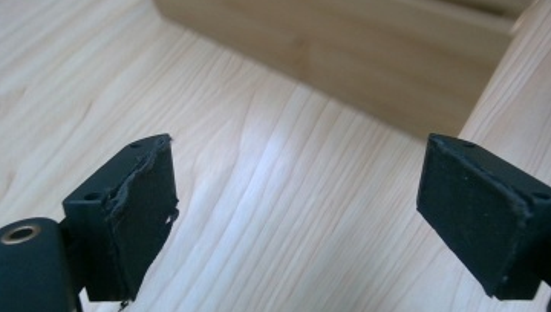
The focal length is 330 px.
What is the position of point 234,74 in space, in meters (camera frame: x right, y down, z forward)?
(-0.026, -0.053, 0.217)

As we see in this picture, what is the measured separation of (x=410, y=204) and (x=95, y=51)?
246 mm

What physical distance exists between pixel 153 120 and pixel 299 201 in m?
0.107

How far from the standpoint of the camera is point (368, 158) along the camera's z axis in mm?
171

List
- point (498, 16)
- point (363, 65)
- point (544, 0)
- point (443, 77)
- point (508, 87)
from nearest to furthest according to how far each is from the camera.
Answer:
point (498, 16), point (443, 77), point (363, 65), point (508, 87), point (544, 0)

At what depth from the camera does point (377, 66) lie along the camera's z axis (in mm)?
152

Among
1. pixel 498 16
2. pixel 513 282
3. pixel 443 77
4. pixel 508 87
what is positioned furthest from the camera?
pixel 508 87

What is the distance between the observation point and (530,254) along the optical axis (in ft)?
0.217

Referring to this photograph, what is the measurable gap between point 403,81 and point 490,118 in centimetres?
6.2

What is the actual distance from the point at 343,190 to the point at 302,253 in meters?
0.037

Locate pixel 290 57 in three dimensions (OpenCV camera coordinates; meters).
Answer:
(0.008, -0.056, 0.191)

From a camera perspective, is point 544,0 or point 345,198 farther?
point 544,0

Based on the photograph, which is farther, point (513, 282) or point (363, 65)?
point (363, 65)

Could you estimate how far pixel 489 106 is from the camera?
17.7 cm

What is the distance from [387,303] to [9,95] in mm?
283

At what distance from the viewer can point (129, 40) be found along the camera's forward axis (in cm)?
25.3

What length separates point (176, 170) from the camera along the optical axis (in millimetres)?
185

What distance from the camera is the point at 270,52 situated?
20.1 cm

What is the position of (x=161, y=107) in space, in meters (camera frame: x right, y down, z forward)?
(-0.073, -0.031, 0.212)

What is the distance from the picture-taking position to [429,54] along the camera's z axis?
0.425 ft

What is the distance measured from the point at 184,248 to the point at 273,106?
0.094m

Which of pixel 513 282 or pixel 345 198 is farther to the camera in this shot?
pixel 345 198

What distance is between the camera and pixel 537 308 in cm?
12.7
